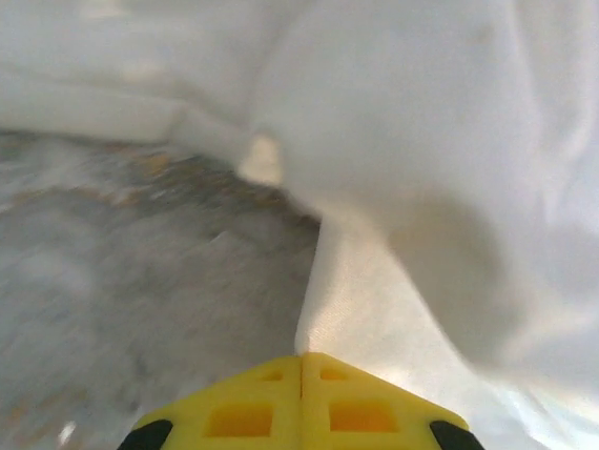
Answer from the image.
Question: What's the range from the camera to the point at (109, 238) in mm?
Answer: approx. 101 mm

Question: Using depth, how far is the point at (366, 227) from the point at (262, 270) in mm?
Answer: approx. 31 mm

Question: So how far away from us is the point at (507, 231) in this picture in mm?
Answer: approx. 120 mm

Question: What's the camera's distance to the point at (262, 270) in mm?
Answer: approx. 112 mm

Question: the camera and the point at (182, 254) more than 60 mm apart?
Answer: yes

